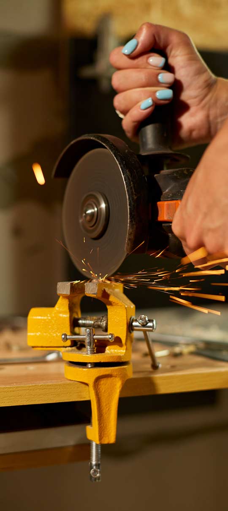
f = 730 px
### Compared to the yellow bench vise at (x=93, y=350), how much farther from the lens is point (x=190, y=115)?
By about 0.186 metres.

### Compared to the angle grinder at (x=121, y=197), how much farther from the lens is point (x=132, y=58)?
By about 0.117 metres.

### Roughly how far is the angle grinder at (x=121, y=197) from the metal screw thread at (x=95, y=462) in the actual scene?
Somewhere around 0.241 metres.

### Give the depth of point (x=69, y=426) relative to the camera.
About 0.691 metres.

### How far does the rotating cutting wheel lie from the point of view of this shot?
Its depth is about 0.677 metres.

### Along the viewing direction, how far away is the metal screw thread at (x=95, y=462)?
Depth: 0.659 metres.

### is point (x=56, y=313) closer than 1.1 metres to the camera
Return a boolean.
True

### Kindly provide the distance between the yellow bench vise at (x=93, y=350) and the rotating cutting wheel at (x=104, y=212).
Roughly 0.127 metres.

